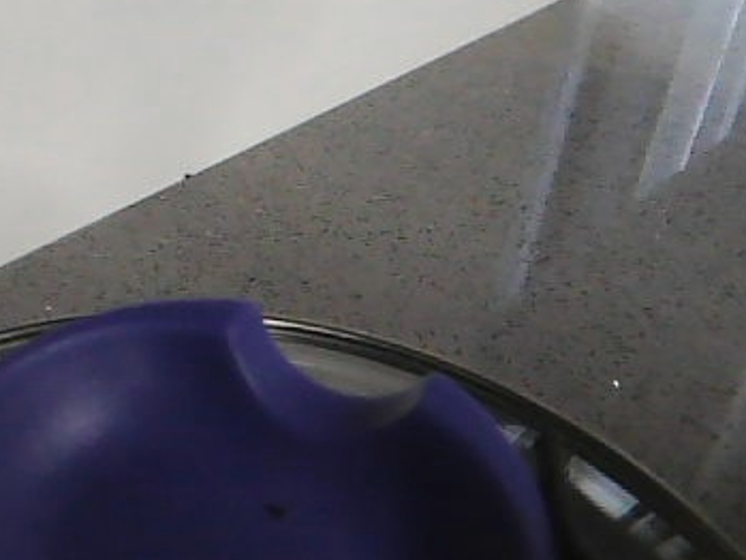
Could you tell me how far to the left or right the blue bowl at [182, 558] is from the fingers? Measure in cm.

Estimate: 0.4 cm to the left.

